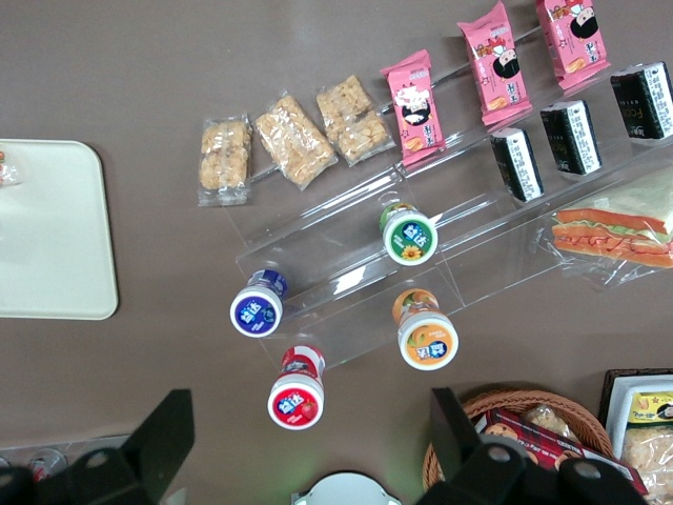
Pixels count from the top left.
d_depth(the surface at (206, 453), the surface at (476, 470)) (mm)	602
